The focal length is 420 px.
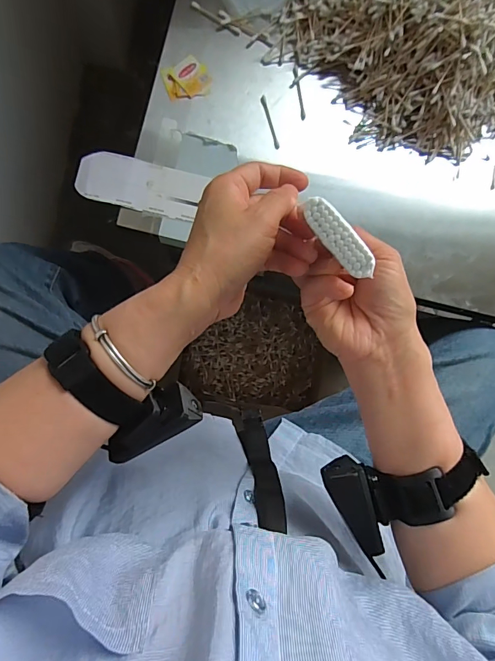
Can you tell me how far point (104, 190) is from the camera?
50.7cm

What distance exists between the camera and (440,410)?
302 millimetres

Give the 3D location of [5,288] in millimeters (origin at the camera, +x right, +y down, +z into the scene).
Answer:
(-276, -48, 476)

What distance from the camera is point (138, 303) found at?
0.264 m

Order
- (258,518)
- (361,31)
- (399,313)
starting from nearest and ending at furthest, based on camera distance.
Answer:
(399,313) → (258,518) → (361,31)

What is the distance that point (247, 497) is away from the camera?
0.351 m

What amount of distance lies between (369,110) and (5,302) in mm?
509

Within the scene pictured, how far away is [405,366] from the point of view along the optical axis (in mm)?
296

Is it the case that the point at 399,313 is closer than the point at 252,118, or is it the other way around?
the point at 399,313

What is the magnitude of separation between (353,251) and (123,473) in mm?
284

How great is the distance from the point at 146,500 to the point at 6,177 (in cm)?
65.2

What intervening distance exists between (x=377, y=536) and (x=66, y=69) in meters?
0.973

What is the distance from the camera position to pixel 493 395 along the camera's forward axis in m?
0.497

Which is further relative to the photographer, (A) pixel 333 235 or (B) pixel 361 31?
(B) pixel 361 31

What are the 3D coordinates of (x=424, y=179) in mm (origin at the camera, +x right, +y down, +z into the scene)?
(234, -199, 550)

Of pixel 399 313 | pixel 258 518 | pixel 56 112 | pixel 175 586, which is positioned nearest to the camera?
pixel 175 586

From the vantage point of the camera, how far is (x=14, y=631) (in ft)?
0.616

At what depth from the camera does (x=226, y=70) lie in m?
0.535

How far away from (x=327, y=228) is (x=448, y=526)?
222 mm

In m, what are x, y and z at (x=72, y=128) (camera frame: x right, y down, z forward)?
(-0.384, -0.442, 0.912)

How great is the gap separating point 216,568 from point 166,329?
0.137 meters

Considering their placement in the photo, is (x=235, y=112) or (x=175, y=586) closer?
(x=175, y=586)

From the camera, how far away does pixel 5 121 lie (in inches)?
27.69
